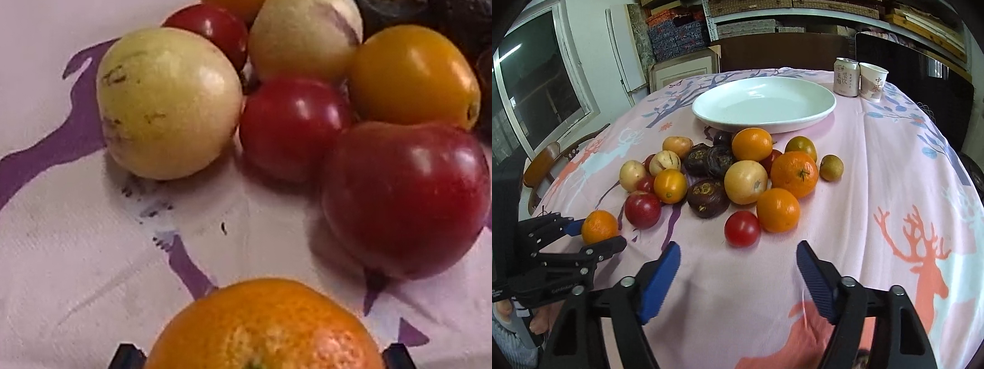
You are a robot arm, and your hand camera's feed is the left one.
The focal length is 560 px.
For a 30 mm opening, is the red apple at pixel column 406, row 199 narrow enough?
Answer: nope
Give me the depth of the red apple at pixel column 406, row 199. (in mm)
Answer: 117 mm
